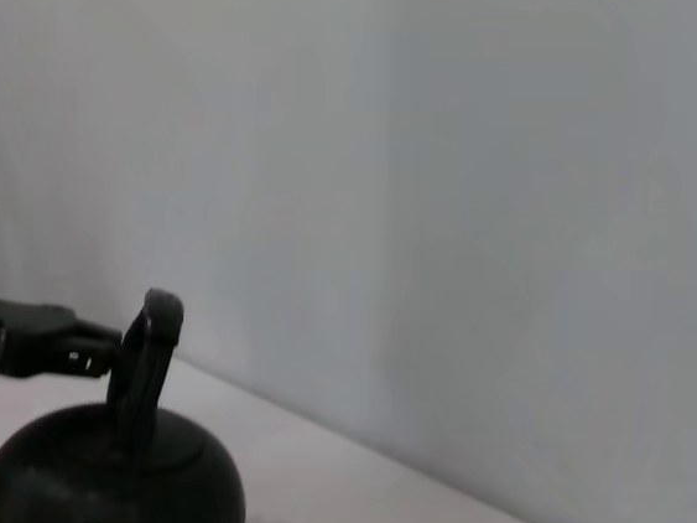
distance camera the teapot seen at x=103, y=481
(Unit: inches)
14.1
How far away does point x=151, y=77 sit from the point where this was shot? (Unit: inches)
27.1
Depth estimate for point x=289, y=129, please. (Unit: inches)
22.0
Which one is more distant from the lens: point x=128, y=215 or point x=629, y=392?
point x=128, y=215
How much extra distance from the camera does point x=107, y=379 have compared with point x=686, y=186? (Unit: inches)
15.3
